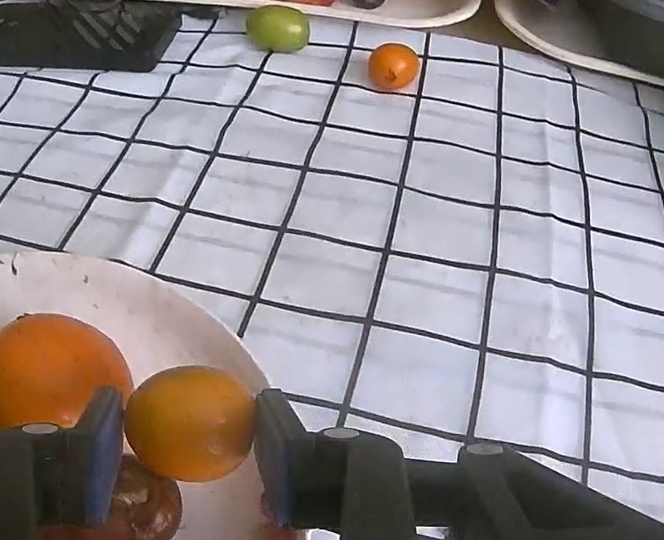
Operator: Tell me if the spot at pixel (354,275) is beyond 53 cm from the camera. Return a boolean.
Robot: False
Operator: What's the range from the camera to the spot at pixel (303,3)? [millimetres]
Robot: About 416 mm from the camera.
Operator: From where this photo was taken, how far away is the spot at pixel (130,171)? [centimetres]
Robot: About 31.4 cm from the camera.
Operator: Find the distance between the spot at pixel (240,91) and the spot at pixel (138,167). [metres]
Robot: About 0.079 m apart.
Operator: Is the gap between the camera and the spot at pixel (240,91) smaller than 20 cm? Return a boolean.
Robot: False
